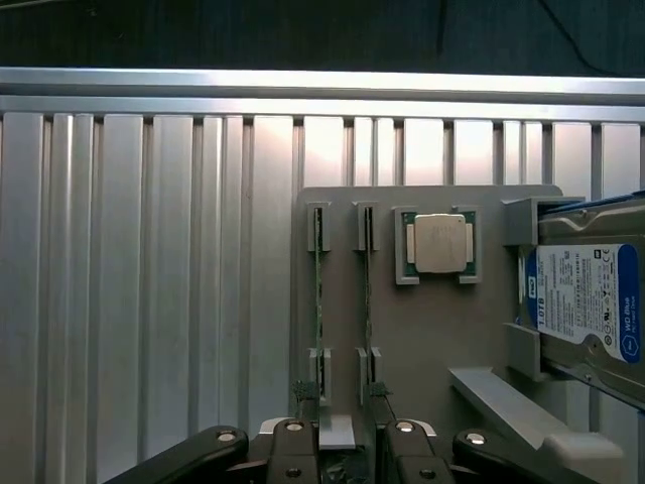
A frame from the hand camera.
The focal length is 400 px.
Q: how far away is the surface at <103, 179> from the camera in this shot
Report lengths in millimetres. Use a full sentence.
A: Seen from the camera, the surface at <103, 179> lies at a depth of 313 millimeters.
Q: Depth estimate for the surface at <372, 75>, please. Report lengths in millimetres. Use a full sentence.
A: The range from the camera to the surface at <372, 75> is 316 millimeters.
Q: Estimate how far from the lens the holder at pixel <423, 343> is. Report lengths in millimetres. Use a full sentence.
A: The camera's distance to the holder at pixel <423, 343> comes out to 304 millimeters.
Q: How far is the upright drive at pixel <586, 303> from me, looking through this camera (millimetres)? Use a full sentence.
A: The upright drive at pixel <586, 303> is at a depth of 225 millimeters.
